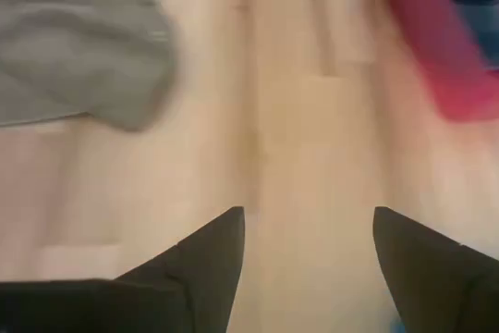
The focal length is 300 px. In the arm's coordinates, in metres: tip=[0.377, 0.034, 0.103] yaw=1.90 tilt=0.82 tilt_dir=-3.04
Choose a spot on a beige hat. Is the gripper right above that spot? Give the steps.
Beige hat: at (81, 52)
Going straight down, the gripper lands at: (262, 261)
Offset right in the picture ≈ -0.132 m
Offset up in the picture ≈ 0.123 m
Picture right, in the arm's axes = (cos(yaw), sin(yaw)) = (cos(1.90), sin(1.90)) = (-0.323, 0.946)
Picture up, in the arm's axes = (-sin(yaw), cos(yaw)) = (-0.946, -0.323)
Move = offset right · picture right + offset up · picture up = -0.132 · (-0.323, 0.946) + 0.123 · (-0.946, -0.323) = (-0.074, -0.165) m
Goal = tip + move = (0.377, 0.034) + (-0.074, -0.165) = (0.303, -0.131) m
Distance to move = √((-0.074)² + (-0.165)²) = 0.181 m
Lined up (within 0.02 m)? 0.181 ≥ 0.02, so no
